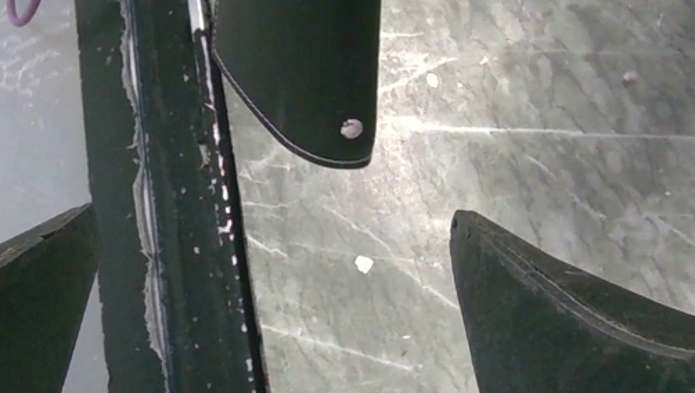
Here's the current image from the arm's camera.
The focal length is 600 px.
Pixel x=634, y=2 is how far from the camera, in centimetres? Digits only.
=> 29.0
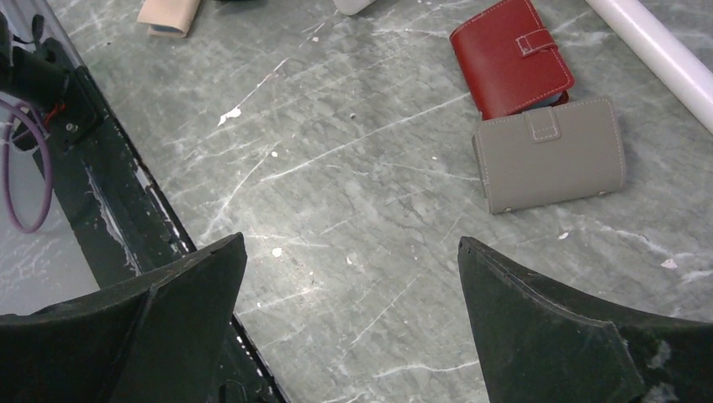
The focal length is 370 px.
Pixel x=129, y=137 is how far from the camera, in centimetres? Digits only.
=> 46.7
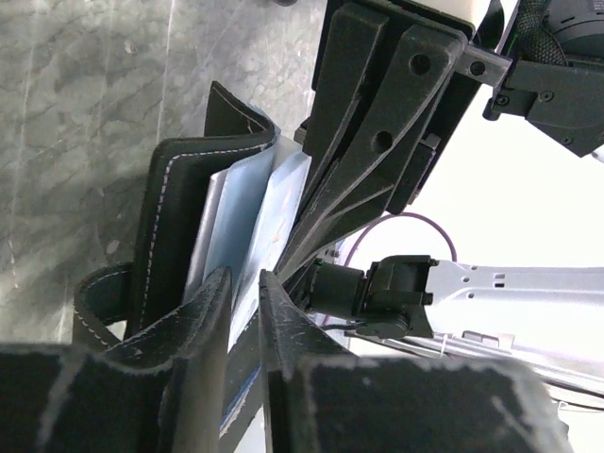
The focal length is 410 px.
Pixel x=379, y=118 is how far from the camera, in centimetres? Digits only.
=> 17.3
